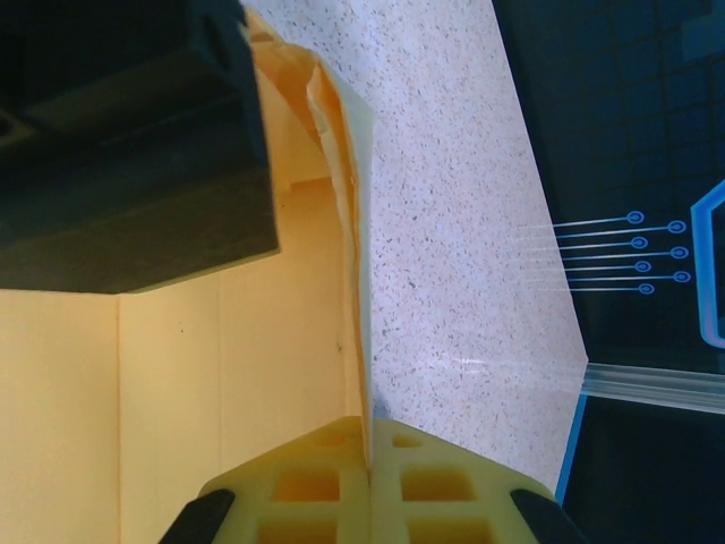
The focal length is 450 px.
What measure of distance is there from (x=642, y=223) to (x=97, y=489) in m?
0.572

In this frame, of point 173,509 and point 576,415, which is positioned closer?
point 173,509

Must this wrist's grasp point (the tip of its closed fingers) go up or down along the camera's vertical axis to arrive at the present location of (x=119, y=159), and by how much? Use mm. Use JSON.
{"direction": "up", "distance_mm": 48}

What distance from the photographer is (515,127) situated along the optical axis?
0.463 m

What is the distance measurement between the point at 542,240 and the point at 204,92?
520mm

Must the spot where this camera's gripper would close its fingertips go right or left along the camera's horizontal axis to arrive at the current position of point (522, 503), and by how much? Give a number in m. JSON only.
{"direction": "right", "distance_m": 0.020}

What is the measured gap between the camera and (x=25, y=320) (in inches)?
5.35

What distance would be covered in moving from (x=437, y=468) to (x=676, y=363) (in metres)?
0.703

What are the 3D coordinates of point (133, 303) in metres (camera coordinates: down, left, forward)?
(0.009, 0.083, 0.158)

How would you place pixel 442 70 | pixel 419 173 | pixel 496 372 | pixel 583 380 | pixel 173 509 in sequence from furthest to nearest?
pixel 583 380 → pixel 496 372 → pixel 442 70 → pixel 419 173 → pixel 173 509

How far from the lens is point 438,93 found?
342 millimetres

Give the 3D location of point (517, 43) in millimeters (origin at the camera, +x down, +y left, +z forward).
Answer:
(-242, -159, 457)

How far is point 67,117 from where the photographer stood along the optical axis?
0.045m

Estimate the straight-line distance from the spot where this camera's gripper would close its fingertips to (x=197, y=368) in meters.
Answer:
0.101

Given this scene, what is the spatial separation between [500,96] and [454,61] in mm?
92

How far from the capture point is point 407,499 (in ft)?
0.228

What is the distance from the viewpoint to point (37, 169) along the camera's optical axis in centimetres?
5.3

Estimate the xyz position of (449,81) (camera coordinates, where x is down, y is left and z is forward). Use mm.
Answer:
(-156, -68, 353)

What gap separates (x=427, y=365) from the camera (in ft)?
1.055

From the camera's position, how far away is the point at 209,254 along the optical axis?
7.8 centimetres

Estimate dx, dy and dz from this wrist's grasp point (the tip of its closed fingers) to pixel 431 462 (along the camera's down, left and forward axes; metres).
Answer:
(-0.005, -0.009, -0.022)

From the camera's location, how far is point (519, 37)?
0.452 meters

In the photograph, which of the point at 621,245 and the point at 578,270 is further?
the point at 578,270

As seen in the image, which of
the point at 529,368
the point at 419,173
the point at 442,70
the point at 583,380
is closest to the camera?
the point at 419,173

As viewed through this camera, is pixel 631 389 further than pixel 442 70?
Yes

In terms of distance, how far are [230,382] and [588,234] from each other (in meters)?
0.517

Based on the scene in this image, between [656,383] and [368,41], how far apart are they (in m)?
0.627
